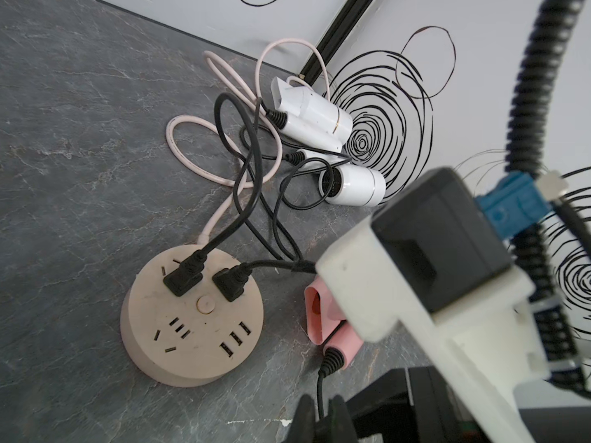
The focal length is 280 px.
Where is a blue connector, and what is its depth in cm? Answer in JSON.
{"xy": [515, 206], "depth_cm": 7.6}
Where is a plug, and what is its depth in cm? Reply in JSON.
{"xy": [183, 278], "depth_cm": 21.5}
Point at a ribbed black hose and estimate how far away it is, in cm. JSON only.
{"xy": [529, 143], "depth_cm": 7.8}
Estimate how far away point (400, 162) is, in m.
0.616
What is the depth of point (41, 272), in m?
0.196
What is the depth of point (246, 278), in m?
0.236
